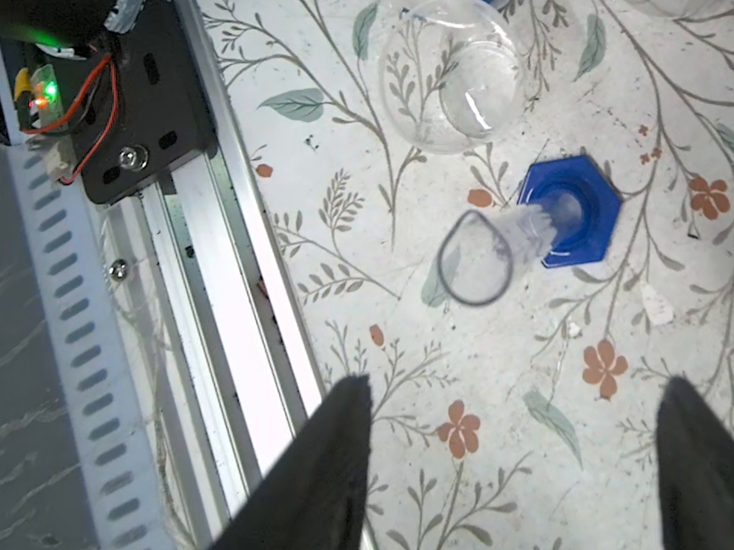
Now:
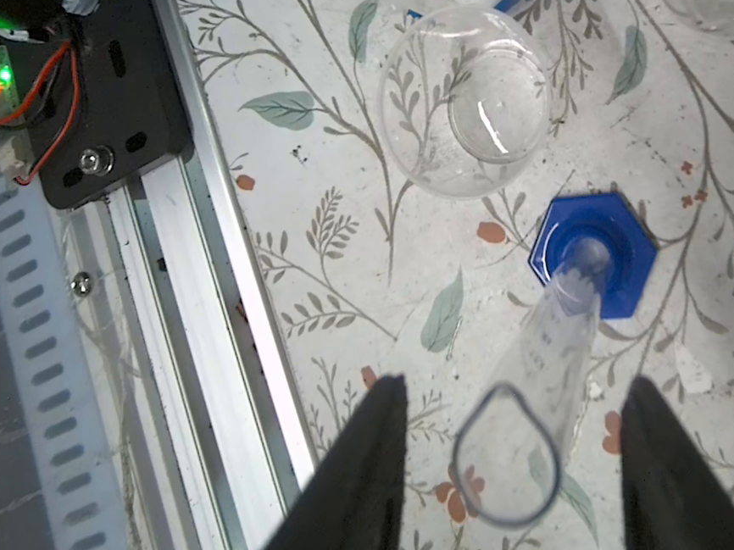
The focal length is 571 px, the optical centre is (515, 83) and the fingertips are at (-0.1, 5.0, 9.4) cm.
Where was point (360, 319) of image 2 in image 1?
[368, 283]
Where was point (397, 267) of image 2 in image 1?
[399, 234]
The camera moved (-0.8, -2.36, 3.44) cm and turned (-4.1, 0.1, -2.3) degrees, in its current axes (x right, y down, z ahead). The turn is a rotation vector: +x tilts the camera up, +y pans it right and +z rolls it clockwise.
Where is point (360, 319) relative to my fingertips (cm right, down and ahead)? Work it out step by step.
Match in image 1: (368, 283)
Lens distortion: small
Corrected for the turn = (368, 283) rotated by (4.1, -0.1, 2.3) degrees = (363, 232)
Parallax in y = 232 - 319 = -87 px
Pixels from centre = 232 - 83 = 149 px
Depth = (focal length × move down - pixels from centre × move ahead) / parallax = (571 × (-2.36) - 149 × 3.44) / (-87) = (-1347.56 - 512.56) / (-87) = -1860.12 / (-87) = 21.4 cm
Right of the camera ≈ -5.8 cm
Down from the camera ≈ 8.3 cm
Offset = (right, down, depth) - fingertips = (-5.8, 8.3, 21.4) - (-0.1, 5.0, 9.4) = (-5.7, 3.3, 12.0) cm
Between the fingers? no
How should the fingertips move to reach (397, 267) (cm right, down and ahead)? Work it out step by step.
Match in image 1: (399, 234)
Lens distortion: small
Corrected for the turn = (399, 234) rotated by (4.1, -0.1, 2.3) degrees = (395, 186)
Parallax in y = 186 - 267 = -81 px
Pixels from centre = 186 - 83 = 103 px
Depth = (focal length × move down - pixels from centre × move ahead) / parallax = (571 × (-2.36) - 103 × 3.44) / (-81) = (-1347.56 - 354.32) / (-81) = -1701.88 / (-81) = 21.0 cm
Right of the camera ≈ -4.3 cm
Down from the camera ≈ 6.3 cm
Offset = (right, down, depth) - fingertips = (-4.3, 6.3, 21.0) - (-0.1, 5.0, 9.4) = (-4.2, 1.3, 11.6) cm
Between the fingers? no
